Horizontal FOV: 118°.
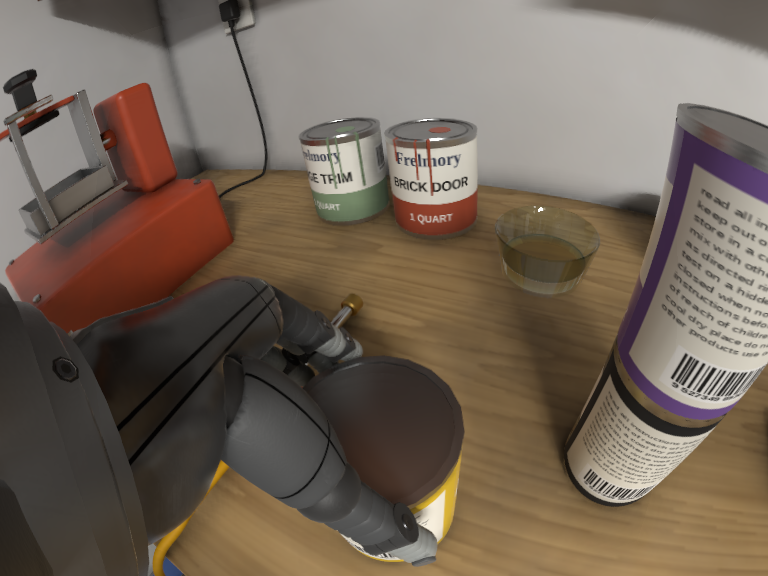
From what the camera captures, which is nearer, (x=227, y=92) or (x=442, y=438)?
(x=442, y=438)

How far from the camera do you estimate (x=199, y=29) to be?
590 millimetres

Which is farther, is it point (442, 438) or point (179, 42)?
point (179, 42)

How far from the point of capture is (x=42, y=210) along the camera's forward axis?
1.000 feet

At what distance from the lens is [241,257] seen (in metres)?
0.475

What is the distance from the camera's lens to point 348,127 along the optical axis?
1.527 ft

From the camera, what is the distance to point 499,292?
0.360m

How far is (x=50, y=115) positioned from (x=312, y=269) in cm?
40.7

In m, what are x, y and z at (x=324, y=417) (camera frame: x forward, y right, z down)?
(0.084, -0.014, 0.030)

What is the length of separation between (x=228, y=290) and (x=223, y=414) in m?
0.039

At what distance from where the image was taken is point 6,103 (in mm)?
374

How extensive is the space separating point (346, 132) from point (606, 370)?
40.4 cm

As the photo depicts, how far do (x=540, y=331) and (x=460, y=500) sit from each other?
0.552 ft

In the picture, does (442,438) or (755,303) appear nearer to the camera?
(755,303)

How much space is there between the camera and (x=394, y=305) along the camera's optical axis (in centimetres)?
36.5

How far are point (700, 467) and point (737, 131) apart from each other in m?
0.240

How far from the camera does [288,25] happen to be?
1.705 ft

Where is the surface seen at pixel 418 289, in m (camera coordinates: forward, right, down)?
(0.379, 0.035, 0.002)

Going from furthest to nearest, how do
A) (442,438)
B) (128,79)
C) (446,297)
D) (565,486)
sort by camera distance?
(128,79)
(446,297)
(565,486)
(442,438)

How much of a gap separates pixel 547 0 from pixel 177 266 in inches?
23.11

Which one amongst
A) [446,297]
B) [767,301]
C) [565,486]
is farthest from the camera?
[446,297]

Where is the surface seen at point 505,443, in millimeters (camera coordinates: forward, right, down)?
(236, 85, 108)

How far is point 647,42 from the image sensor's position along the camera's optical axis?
0.313 m
